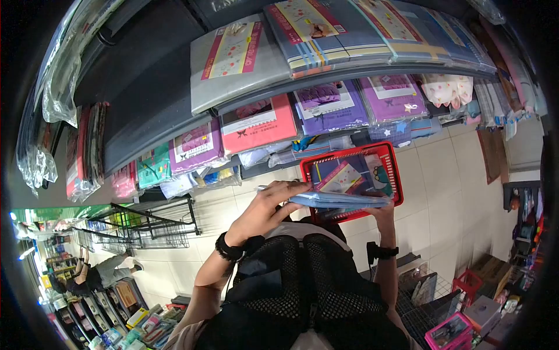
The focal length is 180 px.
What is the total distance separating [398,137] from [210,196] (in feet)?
5.25

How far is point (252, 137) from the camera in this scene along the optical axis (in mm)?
628

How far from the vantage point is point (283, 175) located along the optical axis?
149.6 centimetres

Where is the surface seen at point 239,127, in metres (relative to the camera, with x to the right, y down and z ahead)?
(-0.161, -0.178, 0.632)

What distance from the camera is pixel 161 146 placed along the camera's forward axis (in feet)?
2.34

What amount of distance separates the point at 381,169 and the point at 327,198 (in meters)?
0.68

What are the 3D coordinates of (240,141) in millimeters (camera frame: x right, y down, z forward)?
(-153, -125, 632)

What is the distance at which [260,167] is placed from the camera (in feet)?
4.65

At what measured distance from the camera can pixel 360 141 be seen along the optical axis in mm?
1393

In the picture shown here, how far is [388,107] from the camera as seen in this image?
567mm

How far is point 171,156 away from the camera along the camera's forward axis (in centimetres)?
70.0

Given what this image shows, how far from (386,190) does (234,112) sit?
77.2 cm

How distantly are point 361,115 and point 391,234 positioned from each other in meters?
0.44

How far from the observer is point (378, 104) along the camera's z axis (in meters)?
0.56

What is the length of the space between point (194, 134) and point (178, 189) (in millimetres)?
622

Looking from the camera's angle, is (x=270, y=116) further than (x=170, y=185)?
No

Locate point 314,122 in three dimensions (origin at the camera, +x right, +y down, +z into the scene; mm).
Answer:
(113, -194, 619)

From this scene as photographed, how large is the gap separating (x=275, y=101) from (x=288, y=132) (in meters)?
0.13

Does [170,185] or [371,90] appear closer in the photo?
[371,90]

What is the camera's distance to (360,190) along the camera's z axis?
0.78 meters

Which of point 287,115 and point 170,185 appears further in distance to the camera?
point 170,185
